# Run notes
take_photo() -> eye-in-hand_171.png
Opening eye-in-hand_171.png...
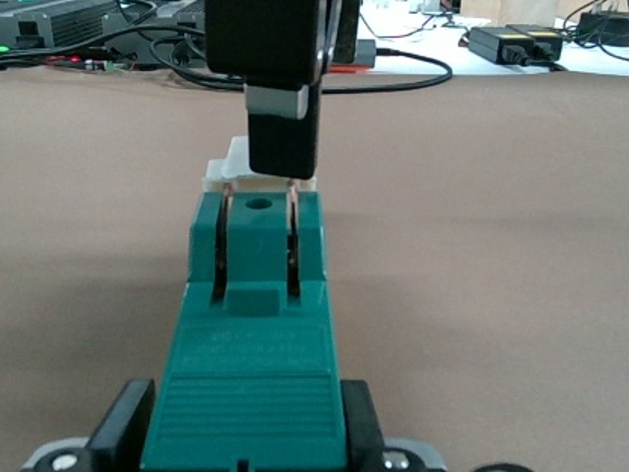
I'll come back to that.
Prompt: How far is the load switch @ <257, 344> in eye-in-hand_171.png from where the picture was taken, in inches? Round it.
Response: Approx. 6 inches

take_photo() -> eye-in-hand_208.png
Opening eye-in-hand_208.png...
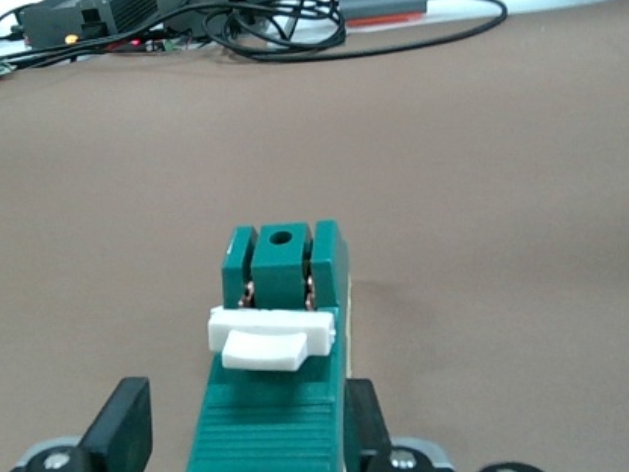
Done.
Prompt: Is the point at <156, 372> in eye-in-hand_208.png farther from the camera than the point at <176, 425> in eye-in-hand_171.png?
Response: Yes

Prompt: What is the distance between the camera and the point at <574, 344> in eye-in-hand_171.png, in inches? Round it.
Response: Approx. 8 inches

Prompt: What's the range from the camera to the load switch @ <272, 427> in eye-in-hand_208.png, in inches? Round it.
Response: Approx. 7 inches

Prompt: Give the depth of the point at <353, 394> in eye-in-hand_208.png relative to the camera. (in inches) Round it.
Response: Approx. 6 inches

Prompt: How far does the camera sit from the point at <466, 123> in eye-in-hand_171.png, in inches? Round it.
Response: Approx. 17 inches

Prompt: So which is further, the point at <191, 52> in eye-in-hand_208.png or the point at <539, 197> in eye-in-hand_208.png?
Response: The point at <191, 52> in eye-in-hand_208.png

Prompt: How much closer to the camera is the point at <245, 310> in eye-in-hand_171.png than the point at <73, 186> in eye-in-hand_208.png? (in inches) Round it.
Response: 9 inches

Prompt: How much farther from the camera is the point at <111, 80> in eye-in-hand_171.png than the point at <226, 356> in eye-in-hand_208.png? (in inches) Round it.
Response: 15 inches

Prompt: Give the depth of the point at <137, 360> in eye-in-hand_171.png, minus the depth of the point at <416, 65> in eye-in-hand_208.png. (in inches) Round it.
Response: -12 inches

